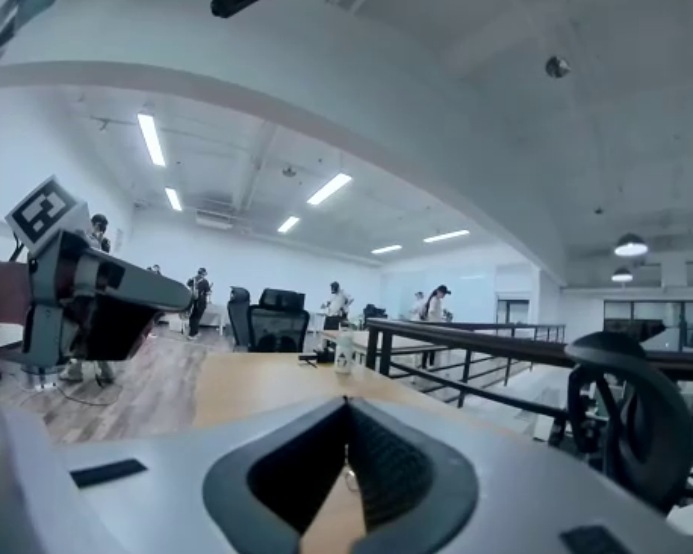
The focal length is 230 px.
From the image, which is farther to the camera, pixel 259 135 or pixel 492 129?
pixel 259 135

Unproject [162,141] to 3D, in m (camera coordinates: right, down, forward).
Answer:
(-2.967, -2.199, 2.788)

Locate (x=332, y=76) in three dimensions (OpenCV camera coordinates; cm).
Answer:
(-10.3, -133.4, 123.0)

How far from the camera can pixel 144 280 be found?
0.158 metres

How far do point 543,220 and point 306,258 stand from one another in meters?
5.389

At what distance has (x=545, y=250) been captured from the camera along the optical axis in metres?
3.381

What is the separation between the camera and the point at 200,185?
170.99 inches

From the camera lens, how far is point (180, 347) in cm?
337.7

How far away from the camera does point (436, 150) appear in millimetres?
1725

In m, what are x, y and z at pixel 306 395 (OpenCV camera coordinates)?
(-0.143, 0.417, 0.735)

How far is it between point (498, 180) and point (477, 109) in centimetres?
93.4

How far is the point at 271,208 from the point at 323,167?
2234mm

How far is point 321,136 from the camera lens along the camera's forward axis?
4.462ft

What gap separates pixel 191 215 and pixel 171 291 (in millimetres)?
6294

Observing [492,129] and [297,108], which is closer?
[297,108]

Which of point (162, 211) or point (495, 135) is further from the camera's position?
point (162, 211)

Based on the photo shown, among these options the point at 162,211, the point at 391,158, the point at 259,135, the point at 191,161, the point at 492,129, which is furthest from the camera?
the point at 162,211

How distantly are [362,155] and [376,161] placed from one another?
0.398ft

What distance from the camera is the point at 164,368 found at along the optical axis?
237.1 centimetres

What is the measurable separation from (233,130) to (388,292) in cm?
489.7

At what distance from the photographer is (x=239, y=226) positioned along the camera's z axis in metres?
5.465

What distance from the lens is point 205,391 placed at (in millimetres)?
638

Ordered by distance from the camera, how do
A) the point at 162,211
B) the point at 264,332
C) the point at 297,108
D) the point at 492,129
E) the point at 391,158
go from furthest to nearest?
the point at 162,211 > the point at 492,129 > the point at 264,332 > the point at 391,158 > the point at 297,108
